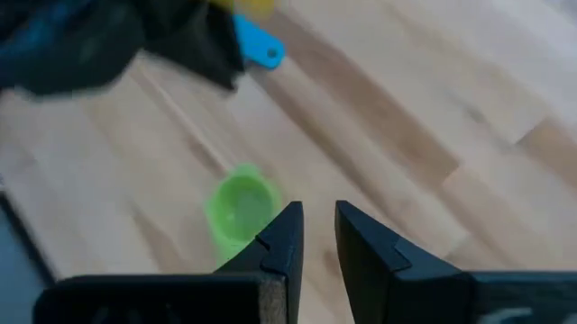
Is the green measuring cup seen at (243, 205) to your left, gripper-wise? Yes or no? yes
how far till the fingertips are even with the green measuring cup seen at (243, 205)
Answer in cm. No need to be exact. 17 centimetres
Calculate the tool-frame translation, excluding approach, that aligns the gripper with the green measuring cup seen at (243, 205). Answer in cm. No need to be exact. 6 centimetres to the left, 9 centimetres down
